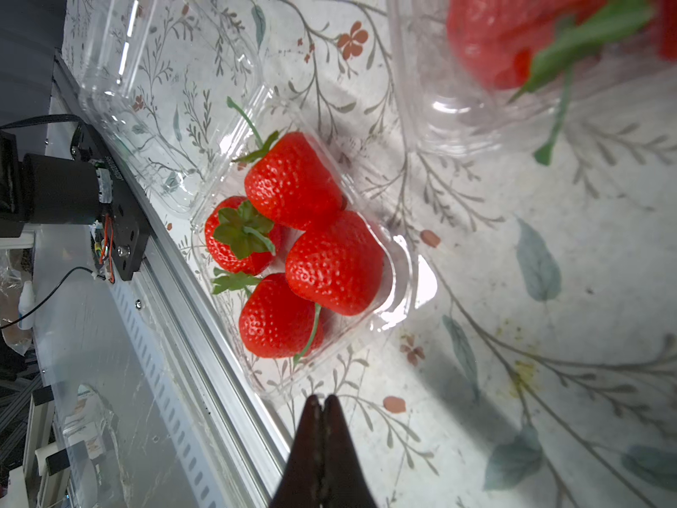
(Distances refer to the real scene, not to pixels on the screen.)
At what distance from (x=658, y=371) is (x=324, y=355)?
0.390ft

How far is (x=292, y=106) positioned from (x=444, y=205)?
0.317ft

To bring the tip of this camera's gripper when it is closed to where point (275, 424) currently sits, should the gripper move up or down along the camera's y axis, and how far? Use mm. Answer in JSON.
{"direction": "down", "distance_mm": 48}

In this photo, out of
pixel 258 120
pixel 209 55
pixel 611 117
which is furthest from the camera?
pixel 209 55

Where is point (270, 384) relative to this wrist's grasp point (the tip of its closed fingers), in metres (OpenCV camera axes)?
(-0.039, 0.026, 0.079)

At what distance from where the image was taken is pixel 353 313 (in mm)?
113

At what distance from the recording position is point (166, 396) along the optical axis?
0.250 m

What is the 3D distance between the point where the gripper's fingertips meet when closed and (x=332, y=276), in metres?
0.043

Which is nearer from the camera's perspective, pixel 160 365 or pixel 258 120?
pixel 258 120

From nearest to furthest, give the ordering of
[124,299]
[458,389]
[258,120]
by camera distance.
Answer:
1. [458,389]
2. [258,120]
3. [124,299]

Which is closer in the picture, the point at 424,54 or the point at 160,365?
the point at 424,54

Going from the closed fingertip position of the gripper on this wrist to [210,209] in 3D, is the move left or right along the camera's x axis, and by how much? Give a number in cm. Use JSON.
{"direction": "left", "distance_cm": 8.9}

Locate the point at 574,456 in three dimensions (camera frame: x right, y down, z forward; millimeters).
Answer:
(76, 61, 96)

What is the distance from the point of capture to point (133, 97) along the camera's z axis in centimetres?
26.4

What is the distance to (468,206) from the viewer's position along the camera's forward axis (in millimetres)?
109

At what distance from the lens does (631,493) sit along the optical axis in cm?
8.9

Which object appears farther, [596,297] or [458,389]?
[458,389]

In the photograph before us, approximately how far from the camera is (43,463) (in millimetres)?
487

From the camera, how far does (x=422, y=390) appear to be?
0.122 metres

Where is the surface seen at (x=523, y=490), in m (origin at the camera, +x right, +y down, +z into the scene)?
(0.065, 0.077, 0.104)

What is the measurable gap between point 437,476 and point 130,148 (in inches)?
13.49

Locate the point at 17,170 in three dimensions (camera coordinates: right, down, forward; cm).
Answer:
(-28.6, -6.9, 23.9)

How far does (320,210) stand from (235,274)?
5.9 cm

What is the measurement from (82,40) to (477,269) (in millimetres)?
504

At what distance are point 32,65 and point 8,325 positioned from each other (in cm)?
51.2

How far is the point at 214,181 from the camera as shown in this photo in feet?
0.647

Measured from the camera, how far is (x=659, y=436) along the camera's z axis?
85mm
